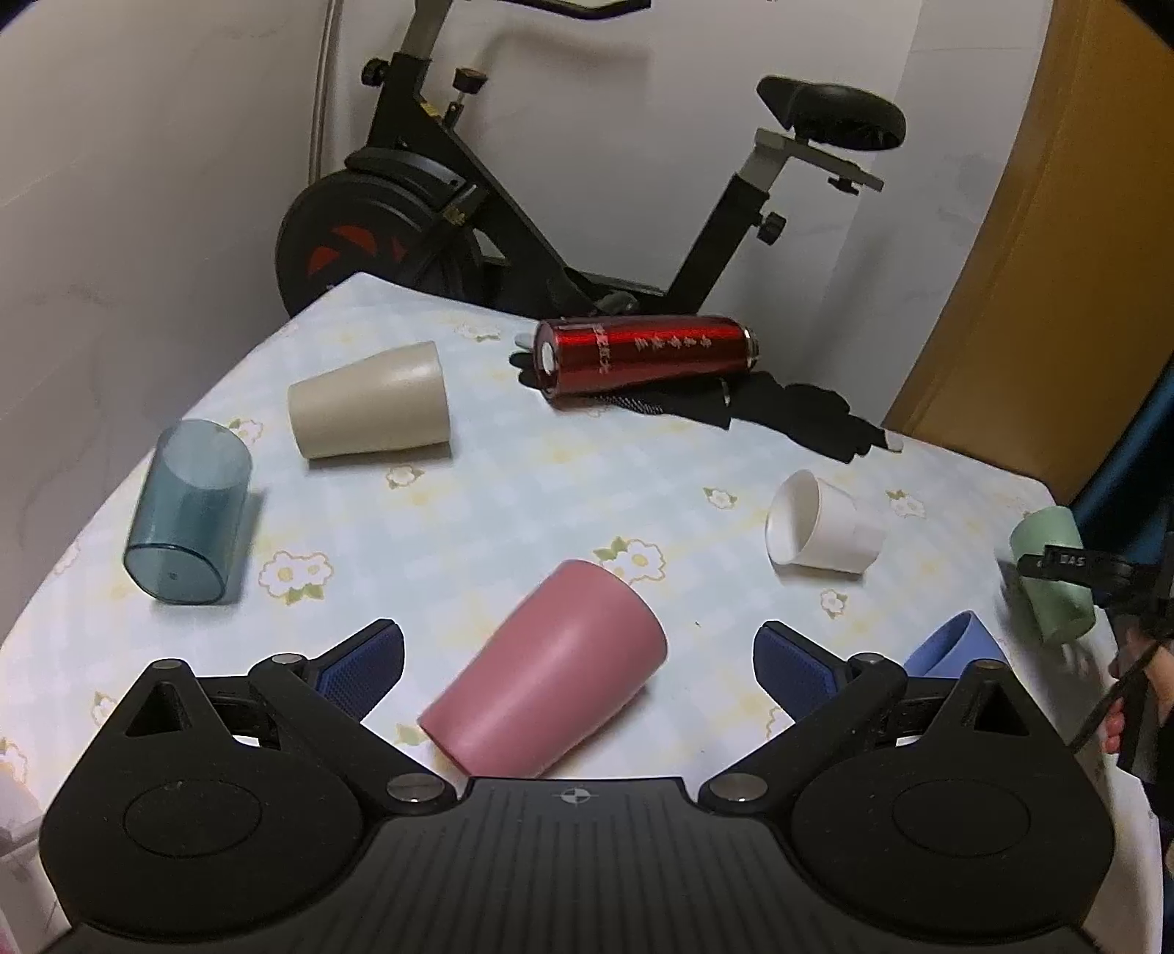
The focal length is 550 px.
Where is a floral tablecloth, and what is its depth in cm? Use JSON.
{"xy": [514, 500], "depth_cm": 36.1}
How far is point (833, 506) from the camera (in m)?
0.325
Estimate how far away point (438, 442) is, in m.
0.385
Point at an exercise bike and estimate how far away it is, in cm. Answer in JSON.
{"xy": [456, 206], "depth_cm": 78.1}
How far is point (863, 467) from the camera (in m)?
0.463
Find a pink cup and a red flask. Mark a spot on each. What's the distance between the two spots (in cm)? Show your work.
Pink cup: pixel (551, 698), depth ≈ 21.4 cm
Red flask: pixel (639, 357), depth ≈ 42.5 cm
Difference across the image ≈ 20.3 cm
Depth difference = 42.5 - 21.4 = 21.1 cm
Distance = √(difference across the image² + depth difference²) = √(20.3² + 21.1²) = 29.3 cm
